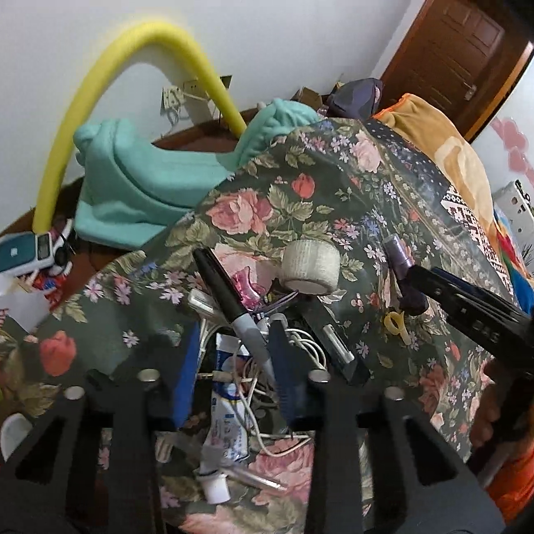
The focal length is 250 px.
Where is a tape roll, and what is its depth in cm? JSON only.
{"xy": [310, 264], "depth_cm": 13.9}
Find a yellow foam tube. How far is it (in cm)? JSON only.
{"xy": [212, 84], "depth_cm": 67.5}
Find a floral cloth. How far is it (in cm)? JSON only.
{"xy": [344, 182], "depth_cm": 23.8}
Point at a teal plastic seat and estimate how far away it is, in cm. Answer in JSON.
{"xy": [139, 188], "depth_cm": 53.4}
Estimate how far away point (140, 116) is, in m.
0.659
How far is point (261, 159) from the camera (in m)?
0.242
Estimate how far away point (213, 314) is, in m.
0.143
